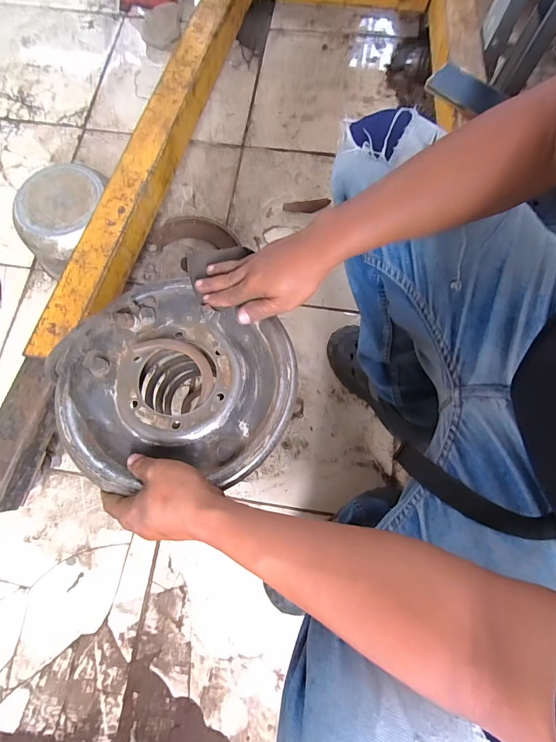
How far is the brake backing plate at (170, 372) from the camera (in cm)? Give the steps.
Endpoints: (47, 372), (297, 372)
Actual size ~ 28.4 cm
Size in the image = 297 - 47 = 250 px
Focal length ~ 360 px
Depth = focal length * actual size / size in the image = 360 * 28.4 / 250 = 40.9 cm
